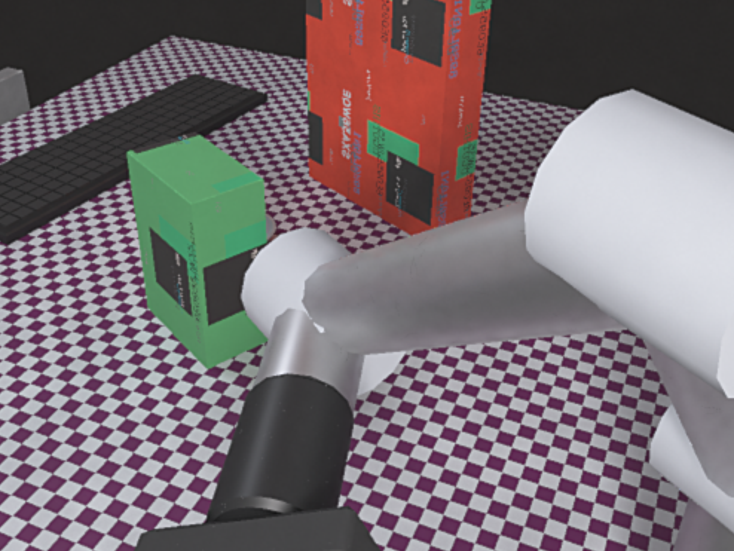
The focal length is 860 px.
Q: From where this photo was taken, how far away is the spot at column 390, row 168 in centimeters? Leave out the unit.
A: 88.7
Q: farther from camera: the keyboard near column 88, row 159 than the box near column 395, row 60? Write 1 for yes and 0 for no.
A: 1
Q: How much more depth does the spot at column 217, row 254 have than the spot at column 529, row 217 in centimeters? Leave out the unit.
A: 40.8
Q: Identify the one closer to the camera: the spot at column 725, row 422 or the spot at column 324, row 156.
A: spot at column 725, row 422
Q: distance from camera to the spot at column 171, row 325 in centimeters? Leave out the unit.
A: 76.0
